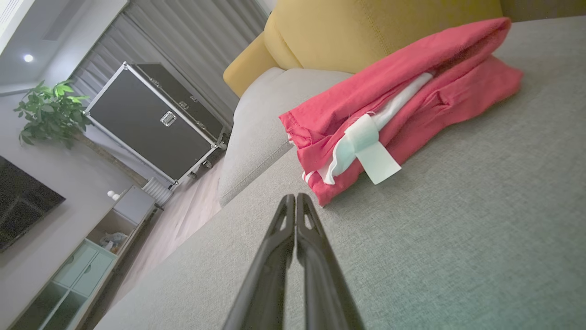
### How far back from the lens is the spot at x=120, y=164? Round it. Don't use digits.
Two hundred ninety centimetres.

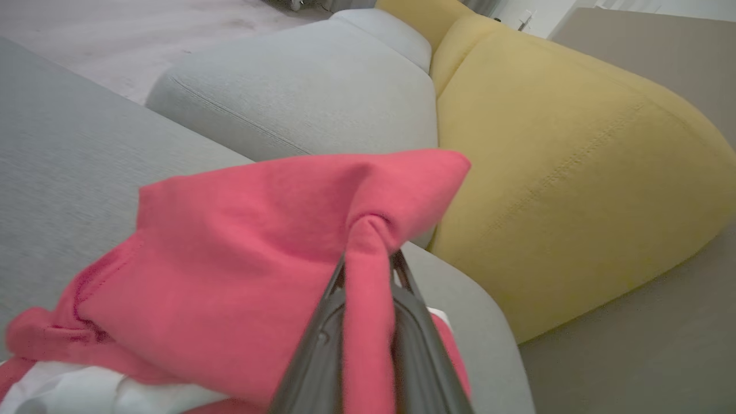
### How far back from the lens is the spot at x=144, y=67? Round it. Don't use digits.
Ninety-three centimetres.

